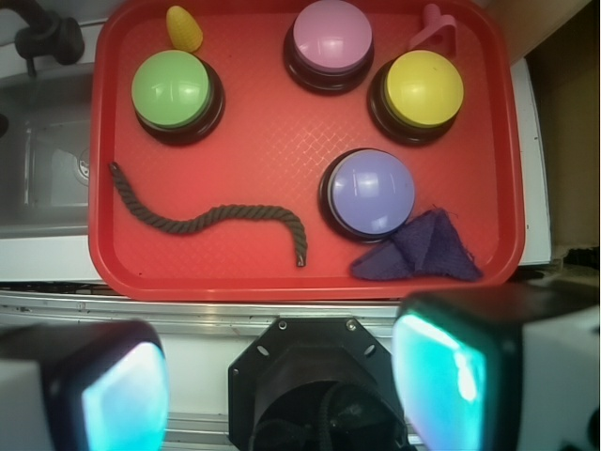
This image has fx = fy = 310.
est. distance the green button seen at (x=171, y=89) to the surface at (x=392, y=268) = 25.8 centimeters
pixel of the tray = (x=273, y=141)
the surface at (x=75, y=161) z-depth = 31.1 centimeters
